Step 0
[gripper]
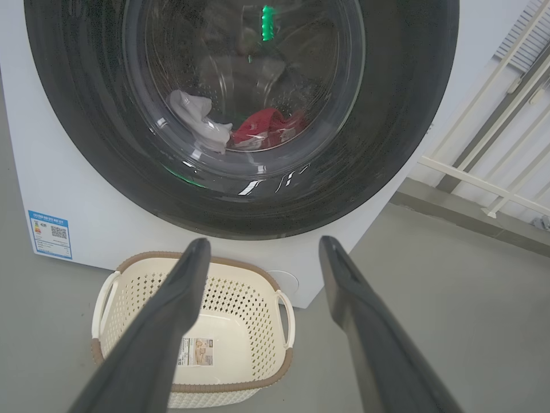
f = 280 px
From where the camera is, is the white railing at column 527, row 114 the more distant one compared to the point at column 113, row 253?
yes
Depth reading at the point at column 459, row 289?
1032 millimeters
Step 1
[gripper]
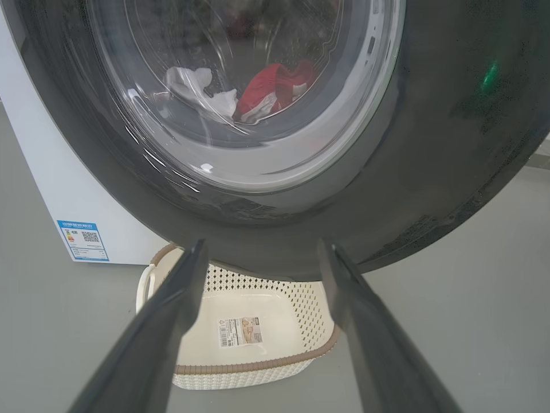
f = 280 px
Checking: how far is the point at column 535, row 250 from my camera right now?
890 millimeters
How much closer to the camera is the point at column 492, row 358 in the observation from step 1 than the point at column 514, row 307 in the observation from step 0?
502 millimeters
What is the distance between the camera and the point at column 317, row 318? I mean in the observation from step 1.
474 millimeters
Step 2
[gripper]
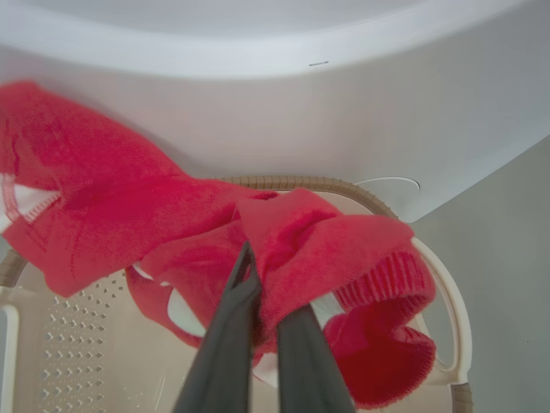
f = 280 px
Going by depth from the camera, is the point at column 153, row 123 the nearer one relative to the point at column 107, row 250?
no
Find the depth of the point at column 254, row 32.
153 millimeters
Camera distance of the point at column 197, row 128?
192 millimeters
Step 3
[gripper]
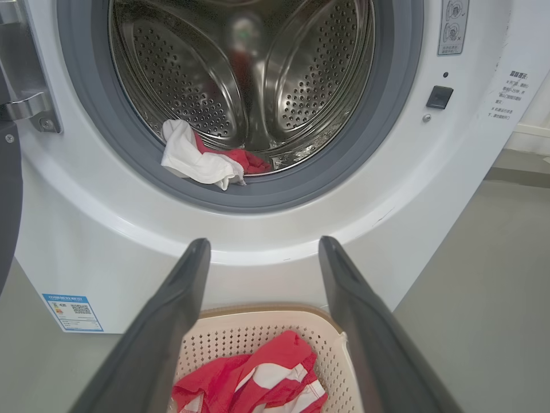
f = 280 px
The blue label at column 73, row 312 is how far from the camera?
427 millimeters
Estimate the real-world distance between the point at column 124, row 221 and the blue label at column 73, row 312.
227 millimeters
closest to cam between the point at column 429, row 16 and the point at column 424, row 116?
the point at column 429, row 16
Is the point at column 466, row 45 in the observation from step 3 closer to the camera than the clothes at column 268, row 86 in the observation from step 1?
yes
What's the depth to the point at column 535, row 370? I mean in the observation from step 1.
559 millimeters
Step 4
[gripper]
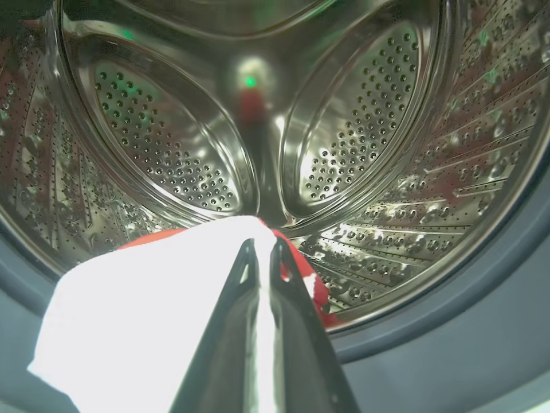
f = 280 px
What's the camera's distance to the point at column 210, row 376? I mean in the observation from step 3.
422 millimeters
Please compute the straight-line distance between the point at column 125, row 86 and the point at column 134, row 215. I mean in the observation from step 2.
74 millimeters
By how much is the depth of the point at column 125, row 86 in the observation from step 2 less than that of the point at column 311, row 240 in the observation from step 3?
238 millimeters
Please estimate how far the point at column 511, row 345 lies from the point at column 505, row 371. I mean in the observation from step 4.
12 millimeters
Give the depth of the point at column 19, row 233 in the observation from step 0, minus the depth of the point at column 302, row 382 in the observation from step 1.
80 millimeters
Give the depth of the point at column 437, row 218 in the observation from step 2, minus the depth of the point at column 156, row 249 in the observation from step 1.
-81 millimeters
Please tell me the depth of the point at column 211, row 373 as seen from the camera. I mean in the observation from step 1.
319 millimeters
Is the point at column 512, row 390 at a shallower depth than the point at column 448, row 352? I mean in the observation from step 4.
yes
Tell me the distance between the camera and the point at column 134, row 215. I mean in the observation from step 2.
153 millimeters
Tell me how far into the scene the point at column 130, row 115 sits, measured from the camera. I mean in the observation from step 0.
370 millimeters
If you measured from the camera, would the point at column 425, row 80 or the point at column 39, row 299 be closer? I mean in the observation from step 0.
the point at column 425, row 80
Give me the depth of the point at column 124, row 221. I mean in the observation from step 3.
343 millimeters
